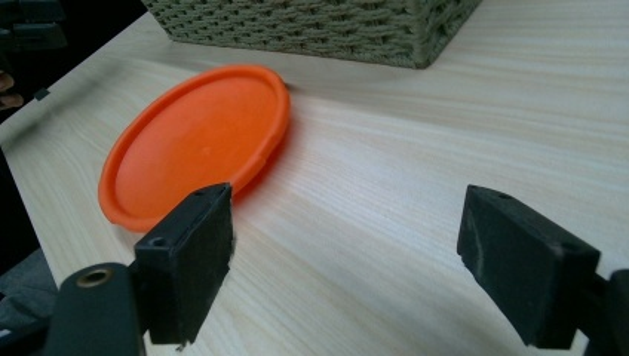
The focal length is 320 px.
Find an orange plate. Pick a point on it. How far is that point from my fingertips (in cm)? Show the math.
Where the fingertips would meet: at (339, 196), depth: about 11.2 cm
Orange plate: at (199, 141), depth: about 24.7 cm
Ahead = object depth - fingertip depth = 24.7 - 11.2 = 13.5 cm
Right of the fingertips: about -9.7 cm
Down from the fingertips: about -3.4 cm
Straight-line distance = sqrt(ahead^2 + right^2 + down^2) = sqrt(13.5^2 + (-9.7)^2 + (-3.4)^2) = 17.0 cm
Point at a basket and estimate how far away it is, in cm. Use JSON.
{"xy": [392, 33], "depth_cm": 20.0}
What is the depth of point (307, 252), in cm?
15.9
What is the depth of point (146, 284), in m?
0.064
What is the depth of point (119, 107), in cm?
36.9
